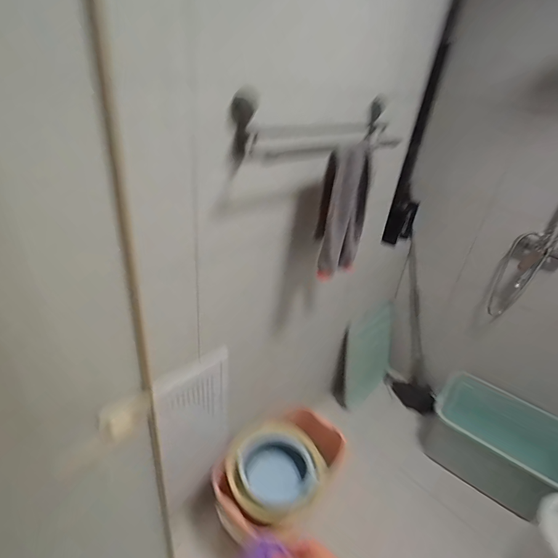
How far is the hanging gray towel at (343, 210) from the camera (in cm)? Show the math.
Edge pixels: (351, 144), (329, 277)
True size ≈ 39.8 cm
Size in pixels = √((351 − 329)² + (277 − 144)²) = 135 px
Focal length ≈ 350 px
Distance = focal length × true size ÷ size in pixels = 350 × 39.8 ÷ 135 = 103.2 cm
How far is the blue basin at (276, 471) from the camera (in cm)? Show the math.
Edge pixels: (236, 470), (317, 471)
True size ≈ 31.5 cm
Size in pixels = √((317 − 236)² + (471 − 470)²) = 81 px
Distance = focal length × true size ÷ size in pixels = 350 × 31.5 ÷ 81 = 136.1 cm
